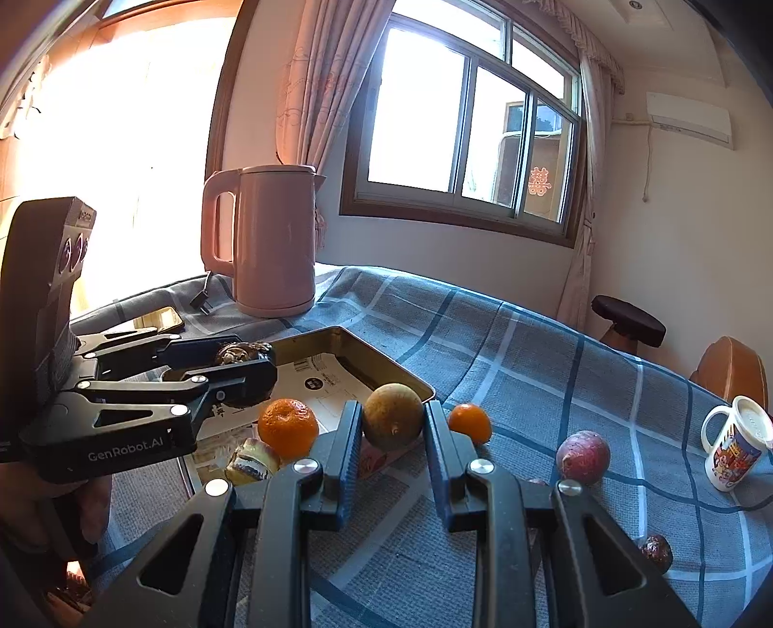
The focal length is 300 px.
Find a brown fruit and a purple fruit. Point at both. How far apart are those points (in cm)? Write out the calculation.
Brown fruit: at (393, 415), depth ≈ 11.0 cm
Purple fruit: at (582, 456), depth ≈ 19.1 cm
Offset in the image plane ≈ 17.3 cm
Depth offset = 19.1 − 11.0 = 8.1 cm
Straight-line distance = √(offset in the image plane² + depth offset²) = √(17.3² + 8.1²) = 19.1 cm
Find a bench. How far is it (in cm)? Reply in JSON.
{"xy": [632, 320], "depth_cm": 142.2}
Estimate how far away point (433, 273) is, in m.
1.489
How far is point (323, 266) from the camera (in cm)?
59.3
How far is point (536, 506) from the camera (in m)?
0.062
